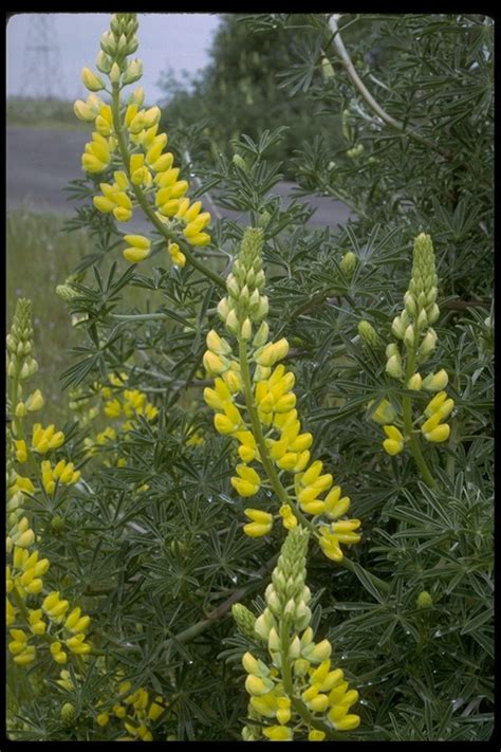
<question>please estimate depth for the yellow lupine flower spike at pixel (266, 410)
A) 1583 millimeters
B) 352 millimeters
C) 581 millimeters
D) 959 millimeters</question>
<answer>D) 959 millimeters</answer>
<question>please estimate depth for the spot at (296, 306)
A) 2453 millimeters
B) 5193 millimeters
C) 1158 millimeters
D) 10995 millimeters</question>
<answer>C) 1158 millimeters</answer>
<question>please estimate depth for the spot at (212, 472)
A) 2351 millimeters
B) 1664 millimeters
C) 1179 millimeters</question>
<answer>C) 1179 millimeters</answer>
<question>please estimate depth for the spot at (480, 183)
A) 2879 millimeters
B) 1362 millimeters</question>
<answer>B) 1362 millimeters</answer>
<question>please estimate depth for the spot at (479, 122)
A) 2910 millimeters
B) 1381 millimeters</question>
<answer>B) 1381 millimeters</answer>
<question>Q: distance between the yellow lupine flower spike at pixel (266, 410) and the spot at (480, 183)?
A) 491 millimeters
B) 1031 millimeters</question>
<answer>A) 491 millimeters</answer>
